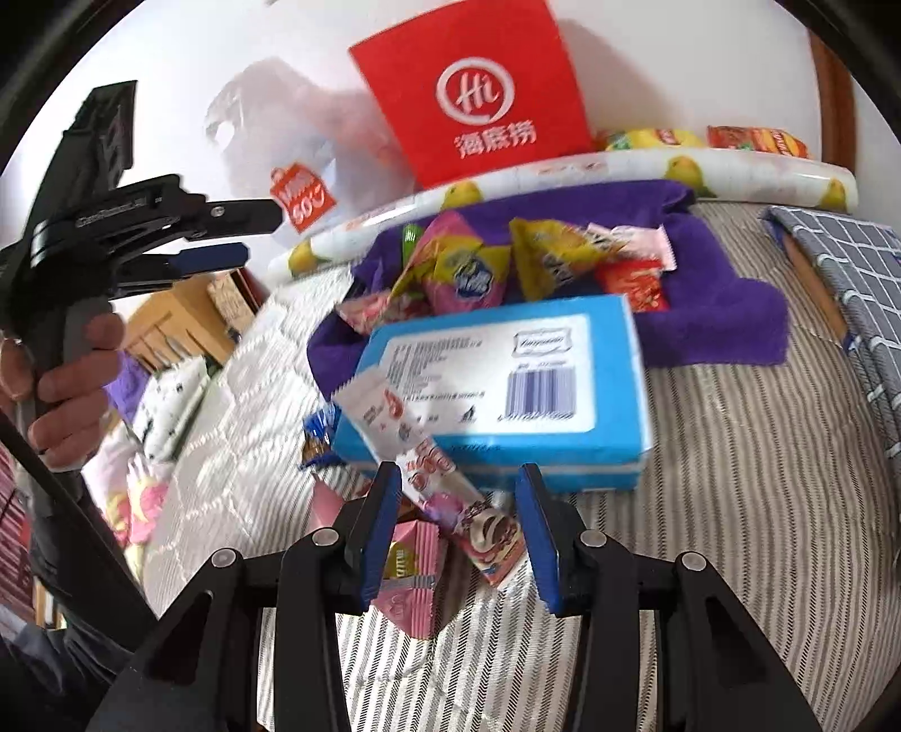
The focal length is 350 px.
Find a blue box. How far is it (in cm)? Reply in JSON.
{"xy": [485, 361], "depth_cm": 16.6}
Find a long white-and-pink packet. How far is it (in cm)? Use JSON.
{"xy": [445, 479], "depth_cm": 13.8}
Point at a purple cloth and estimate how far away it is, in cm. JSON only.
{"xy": [721, 316], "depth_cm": 15.7}
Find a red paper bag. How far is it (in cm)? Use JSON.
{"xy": [479, 85], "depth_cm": 27.0}
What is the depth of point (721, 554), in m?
0.117
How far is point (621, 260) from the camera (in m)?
0.224
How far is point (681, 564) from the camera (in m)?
0.060
